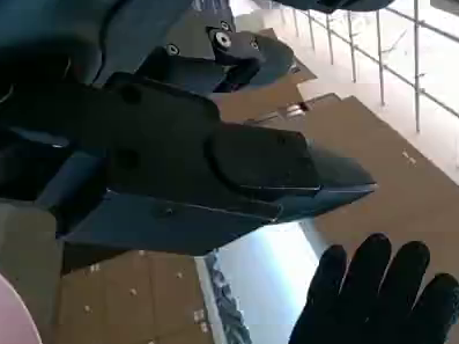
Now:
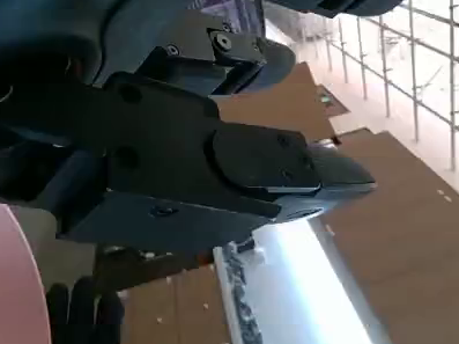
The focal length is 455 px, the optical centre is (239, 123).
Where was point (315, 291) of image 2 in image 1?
[286, 255]
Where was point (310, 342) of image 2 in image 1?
[283, 304]
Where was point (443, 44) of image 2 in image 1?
[407, 8]
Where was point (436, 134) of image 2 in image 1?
[401, 98]
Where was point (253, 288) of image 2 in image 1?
[226, 256]
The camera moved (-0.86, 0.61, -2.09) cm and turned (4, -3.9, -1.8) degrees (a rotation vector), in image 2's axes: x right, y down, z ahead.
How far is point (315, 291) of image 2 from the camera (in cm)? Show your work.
Match in image 1: (286, 255)
Lens distortion: small
Without the rotation = (286, 255) rotated by (-4, 3.9, 1.8) degrees = (314, 294)
Parallax in y = 294 - 291 = 3 px, too small to triangulate
Estimated depth ≈ 284.7 cm
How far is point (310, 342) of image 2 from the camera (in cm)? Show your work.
Match in image 1: (283, 304)
Lens distortion: small
Without the rotation = (283, 304) rotated by (-4, 3.9, 1.8) degrees = (310, 346)
Parallax in y = 346 - 342 = 4 px, too small to triangulate
Estimated depth ≈ 251.6 cm
